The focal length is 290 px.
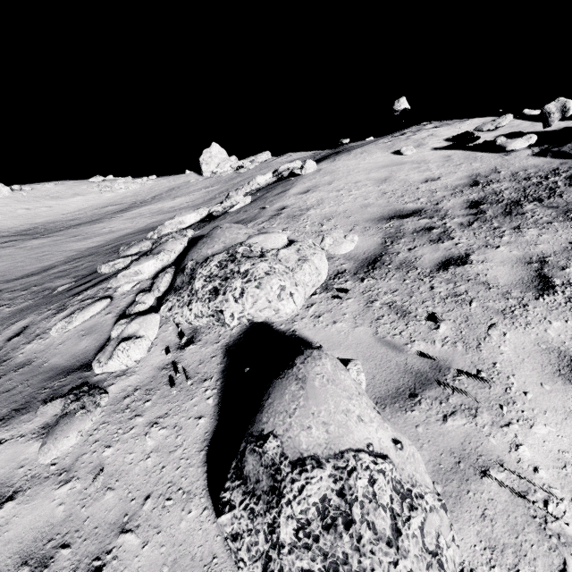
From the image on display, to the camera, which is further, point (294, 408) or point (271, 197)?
point (271, 197)

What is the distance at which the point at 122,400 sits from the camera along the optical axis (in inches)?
130

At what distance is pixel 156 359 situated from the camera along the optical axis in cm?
380

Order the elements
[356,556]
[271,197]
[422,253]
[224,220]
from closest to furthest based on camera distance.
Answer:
[356,556] → [422,253] → [224,220] → [271,197]

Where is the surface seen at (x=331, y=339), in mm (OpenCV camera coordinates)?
(541, 637, 3428)

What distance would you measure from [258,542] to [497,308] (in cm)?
325

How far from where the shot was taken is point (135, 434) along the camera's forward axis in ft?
9.34

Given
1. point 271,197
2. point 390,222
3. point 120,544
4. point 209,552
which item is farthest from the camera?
point 271,197

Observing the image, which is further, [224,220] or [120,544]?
[224,220]

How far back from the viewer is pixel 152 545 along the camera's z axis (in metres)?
1.99

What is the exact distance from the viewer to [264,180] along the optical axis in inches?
465

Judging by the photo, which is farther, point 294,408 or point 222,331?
point 222,331

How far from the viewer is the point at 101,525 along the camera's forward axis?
218cm

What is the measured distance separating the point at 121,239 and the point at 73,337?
918 centimetres

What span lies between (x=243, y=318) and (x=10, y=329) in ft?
18.8

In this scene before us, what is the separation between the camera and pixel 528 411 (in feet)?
7.39

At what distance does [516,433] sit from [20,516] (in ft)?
13.1

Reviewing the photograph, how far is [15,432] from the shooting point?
10.3 feet

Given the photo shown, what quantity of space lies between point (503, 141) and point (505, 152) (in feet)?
1.10

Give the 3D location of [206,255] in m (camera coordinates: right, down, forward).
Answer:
(-1.22, -0.47, 4.37)

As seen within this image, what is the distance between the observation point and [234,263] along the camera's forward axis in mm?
3713

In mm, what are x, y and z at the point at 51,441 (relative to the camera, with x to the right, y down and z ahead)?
(-2387, 1578, 2910)

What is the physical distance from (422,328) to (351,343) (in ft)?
2.67
